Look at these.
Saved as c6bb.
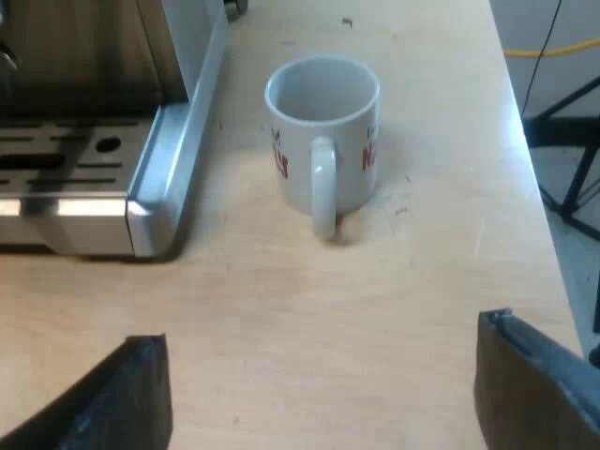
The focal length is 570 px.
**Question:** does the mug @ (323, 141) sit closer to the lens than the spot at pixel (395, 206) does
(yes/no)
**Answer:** yes

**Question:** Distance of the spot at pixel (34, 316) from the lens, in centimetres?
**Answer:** 40.6

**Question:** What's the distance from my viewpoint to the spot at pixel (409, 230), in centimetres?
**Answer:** 43.5

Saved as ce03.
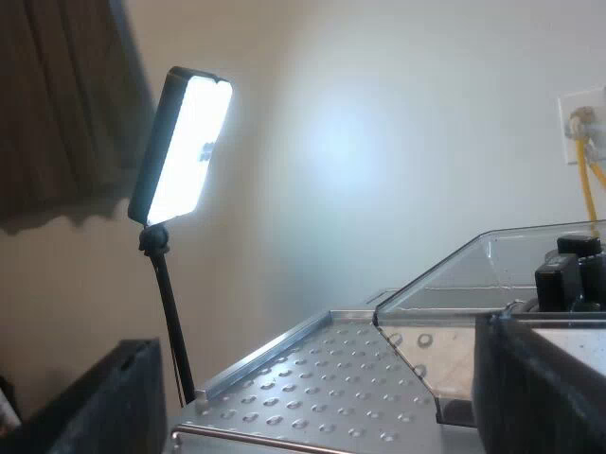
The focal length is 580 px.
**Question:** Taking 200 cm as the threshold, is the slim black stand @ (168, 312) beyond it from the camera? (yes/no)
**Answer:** no

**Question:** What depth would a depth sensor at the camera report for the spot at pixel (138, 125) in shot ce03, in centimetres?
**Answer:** 155.8

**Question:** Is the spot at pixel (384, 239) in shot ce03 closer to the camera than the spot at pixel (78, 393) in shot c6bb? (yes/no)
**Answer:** no

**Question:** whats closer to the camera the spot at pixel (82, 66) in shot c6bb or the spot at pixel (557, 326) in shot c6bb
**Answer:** spot at pixel (557, 326) in shot c6bb

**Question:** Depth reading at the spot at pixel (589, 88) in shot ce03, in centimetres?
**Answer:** 96.8

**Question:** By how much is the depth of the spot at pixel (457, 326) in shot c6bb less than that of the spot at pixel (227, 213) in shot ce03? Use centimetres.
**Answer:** 107.4

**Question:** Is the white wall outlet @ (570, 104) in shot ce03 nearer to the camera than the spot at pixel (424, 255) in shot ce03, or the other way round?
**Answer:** white wall outlet @ (570, 104) in shot ce03

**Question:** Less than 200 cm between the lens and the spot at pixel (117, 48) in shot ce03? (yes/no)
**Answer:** yes

